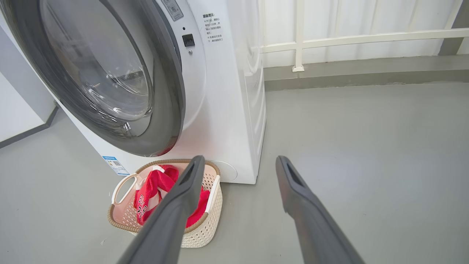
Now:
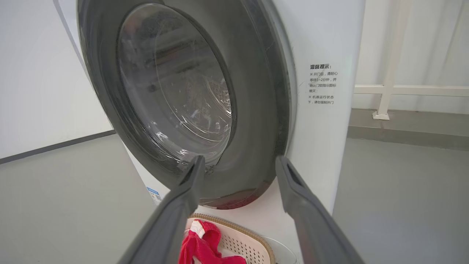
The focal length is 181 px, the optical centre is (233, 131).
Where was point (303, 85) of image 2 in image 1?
[202, 29]
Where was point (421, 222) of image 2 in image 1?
[322, 134]
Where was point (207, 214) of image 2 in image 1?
[161, 159]
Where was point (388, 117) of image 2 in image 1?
[303, 69]
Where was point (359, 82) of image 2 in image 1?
[277, 41]
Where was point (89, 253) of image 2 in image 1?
[61, 227]
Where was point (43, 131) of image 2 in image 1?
out of view
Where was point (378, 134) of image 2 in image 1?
[297, 83]
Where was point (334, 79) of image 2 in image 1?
[218, 23]
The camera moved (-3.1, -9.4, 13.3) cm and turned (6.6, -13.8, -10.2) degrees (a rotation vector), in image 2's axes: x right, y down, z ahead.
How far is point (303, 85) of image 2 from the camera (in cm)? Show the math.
In image 1: (202, 29)
Lens distortion: small
With the camera's turn undone = (202, 29) rotated by (-6.6, 13.8, 10.2) degrees = (262, 55)
Disparity in x = 262 - 303 = -41 px
Pixels from centre = 262 - 233 = 29 px
Depth = (focal length × move right - pixels from centre × move ahead) / disparity = (181 × (-3.1) - 29 × 13.3) / (-41) = (-561.1 - 385.7) / (-41) = -946.8 / (-41) = 23.1 cm
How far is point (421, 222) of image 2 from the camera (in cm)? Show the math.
In image 1: (322, 134)
Lens distortion: too large to triangulate
Depth ≈ 50.8 cm
